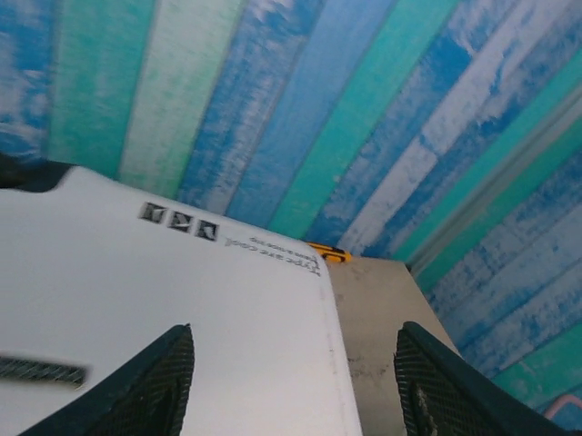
What's the distance from my viewpoint to the spot at (238, 193)?
A) 25.2 inches
B) 11.7 inches
C) 116.2 inches
D) 54.1 inches
-> A
depth from camera for the spot at (59, 317)
A) 2.6 inches
B) 18.1 inches
C) 9.4 inches
D) 4.9 inches
-> C
Now find how far the spot at (290, 274) is from the spot at (422, 173).
A) 18.8 inches
B) 36.2 inches
-> A
how far is it the spot at (59, 317) to the spot at (125, 134)
A) 13.3 inches
B) 20.1 inches
-> A
how far away is the spot at (290, 274) from the camera in this shot
A) 26.1 inches
B) 14.9 inches
-> B
Please give distance of the spot at (393, 175) from the spot at (79, 103).
A) 5.1 inches
B) 21.8 inches
C) 10.6 inches
-> B
What distance is the spot at (393, 175) from the camera at?
A) 51.4 inches
B) 28.4 inches
-> B
